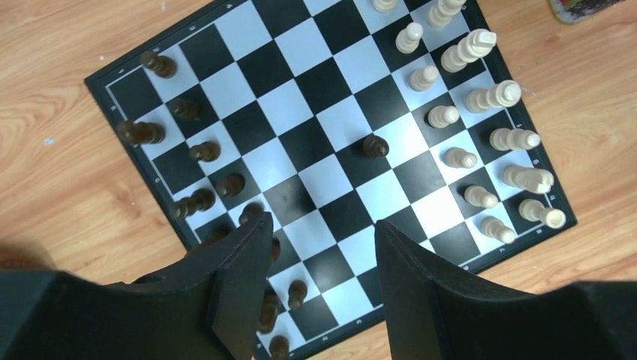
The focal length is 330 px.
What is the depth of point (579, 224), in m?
0.27
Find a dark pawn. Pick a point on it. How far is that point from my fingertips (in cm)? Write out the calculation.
Where the fingertips would meet: at (322, 223), depth: about 14.9 cm
Dark pawn: at (160, 64), depth: about 22.2 cm
Ahead = object depth - fingertip depth = 22.2 - 14.9 = 7.3 cm
Right of the fingertips: about -11.2 cm
Down from the fingertips: about -10.1 cm
Distance = sqrt(ahead^2 + right^2 + down^2) = sqrt(7.3^2 + (-11.2)^2 + (-10.1)^2) = 16.8 cm
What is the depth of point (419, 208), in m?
0.25
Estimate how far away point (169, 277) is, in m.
0.07
